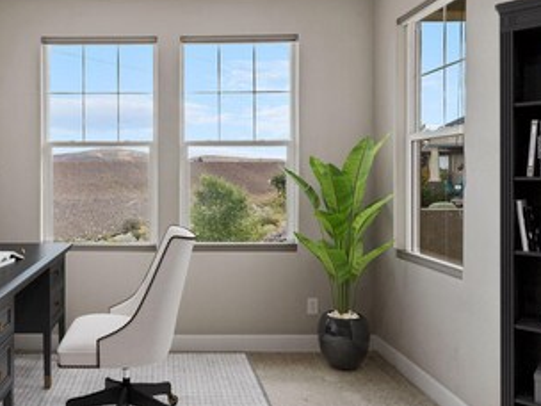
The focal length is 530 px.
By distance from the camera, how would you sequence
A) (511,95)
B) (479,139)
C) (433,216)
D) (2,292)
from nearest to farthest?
(2,292), (511,95), (479,139), (433,216)

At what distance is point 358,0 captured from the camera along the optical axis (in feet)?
13.5

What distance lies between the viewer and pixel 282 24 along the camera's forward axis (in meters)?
4.01

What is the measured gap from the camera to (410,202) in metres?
3.81

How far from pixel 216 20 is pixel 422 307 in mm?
2444

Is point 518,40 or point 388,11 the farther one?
point 388,11

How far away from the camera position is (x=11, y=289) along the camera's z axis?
2017 millimetres

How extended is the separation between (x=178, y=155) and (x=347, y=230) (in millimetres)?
1332

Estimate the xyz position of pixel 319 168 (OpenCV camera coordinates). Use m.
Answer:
(0.30, -0.24, 3.67)

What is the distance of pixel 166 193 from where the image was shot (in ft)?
12.9

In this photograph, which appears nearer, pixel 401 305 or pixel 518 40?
pixel 518 40

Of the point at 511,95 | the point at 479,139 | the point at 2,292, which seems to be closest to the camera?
the point at 2,292

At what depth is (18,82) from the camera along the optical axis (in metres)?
3.67

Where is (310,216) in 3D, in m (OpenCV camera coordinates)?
(0.27, 0.09, 4.12)

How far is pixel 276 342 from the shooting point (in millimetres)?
4073

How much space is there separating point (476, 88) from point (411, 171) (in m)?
0.93

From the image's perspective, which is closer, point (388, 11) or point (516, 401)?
point (516, 401)

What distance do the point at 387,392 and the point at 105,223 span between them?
7.30ft

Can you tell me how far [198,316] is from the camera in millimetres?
3980

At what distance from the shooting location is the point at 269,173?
412 centimetres

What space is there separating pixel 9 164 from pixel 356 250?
102 inches

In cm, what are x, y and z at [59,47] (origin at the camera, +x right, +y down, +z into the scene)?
(-160, -119, 375)

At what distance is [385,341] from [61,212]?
8.48 ft
